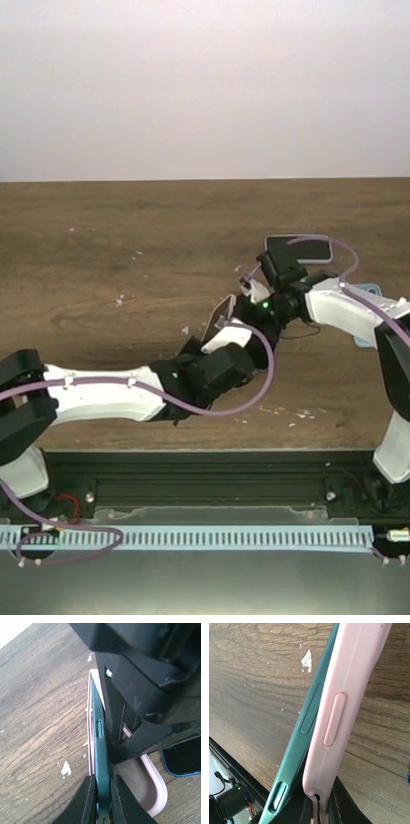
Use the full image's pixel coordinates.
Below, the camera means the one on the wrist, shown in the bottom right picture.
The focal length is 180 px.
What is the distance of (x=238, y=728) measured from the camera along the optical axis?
1.209 feet

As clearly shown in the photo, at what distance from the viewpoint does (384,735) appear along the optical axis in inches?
5.18

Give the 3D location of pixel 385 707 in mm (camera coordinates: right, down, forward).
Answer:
(54, -11, 124)

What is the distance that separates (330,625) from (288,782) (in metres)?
0.119

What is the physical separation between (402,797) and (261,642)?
212 mm

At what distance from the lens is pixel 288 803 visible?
6.3cm

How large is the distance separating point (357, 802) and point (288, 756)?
142mm

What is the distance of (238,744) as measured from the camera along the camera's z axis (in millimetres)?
397

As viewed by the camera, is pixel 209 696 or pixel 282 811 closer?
pixel 282 811

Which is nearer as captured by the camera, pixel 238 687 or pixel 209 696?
pixel 238 687

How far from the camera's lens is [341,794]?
2.71 inches

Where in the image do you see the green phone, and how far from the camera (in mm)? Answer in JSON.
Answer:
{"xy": [300, 744], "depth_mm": 66}

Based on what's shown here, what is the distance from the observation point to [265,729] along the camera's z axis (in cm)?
27.7

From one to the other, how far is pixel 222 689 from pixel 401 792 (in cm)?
34.9

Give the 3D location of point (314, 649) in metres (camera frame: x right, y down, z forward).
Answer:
(0.004, -0.064, 0.153)

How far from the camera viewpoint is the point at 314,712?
0.062 metres

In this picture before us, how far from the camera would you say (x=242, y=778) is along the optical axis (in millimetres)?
458

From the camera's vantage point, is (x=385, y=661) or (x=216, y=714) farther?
(x=216, y=714)
